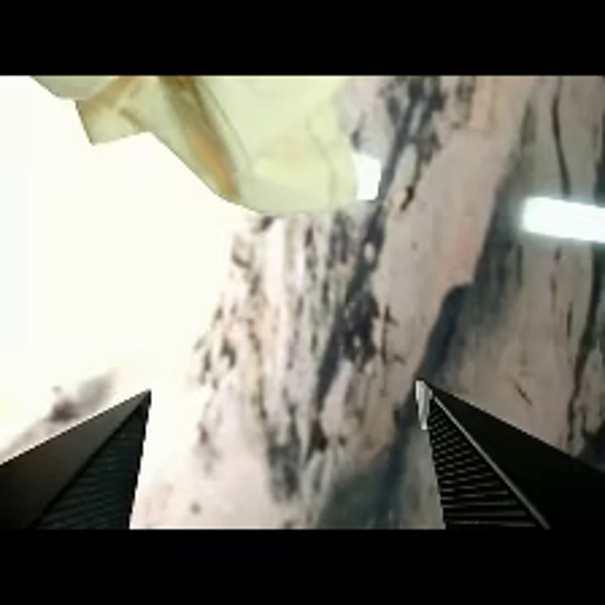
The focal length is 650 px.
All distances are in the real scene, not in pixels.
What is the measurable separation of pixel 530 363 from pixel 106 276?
28.3cm

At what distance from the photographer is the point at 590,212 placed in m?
0.44

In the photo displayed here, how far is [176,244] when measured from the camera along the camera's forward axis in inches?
12.25

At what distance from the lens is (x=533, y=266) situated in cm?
42.0

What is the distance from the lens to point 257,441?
0.34m

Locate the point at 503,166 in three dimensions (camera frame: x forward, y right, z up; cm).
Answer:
(39.8, 13.6, 9.0)

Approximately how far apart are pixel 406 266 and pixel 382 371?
0.06 metres

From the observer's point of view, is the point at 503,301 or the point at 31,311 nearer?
the point at 31,311

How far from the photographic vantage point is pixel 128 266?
11.90 inches

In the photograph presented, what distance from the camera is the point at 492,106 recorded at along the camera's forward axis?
1.279 feet

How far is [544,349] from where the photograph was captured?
0.43m

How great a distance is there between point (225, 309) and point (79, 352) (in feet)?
0.24

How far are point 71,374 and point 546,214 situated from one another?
1.013 ft

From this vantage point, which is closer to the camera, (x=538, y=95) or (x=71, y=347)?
(x=71, y=347)

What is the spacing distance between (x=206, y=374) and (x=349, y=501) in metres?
0.12

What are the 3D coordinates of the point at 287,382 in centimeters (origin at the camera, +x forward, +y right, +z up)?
(34.8, 0.3, -3.7)

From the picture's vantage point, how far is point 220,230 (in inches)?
12.61

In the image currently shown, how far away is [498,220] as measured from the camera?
40.2 centimetres

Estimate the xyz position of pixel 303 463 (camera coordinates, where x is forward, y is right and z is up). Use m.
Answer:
(0.360, 0.012, -0.083)

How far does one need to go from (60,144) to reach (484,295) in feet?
0.86
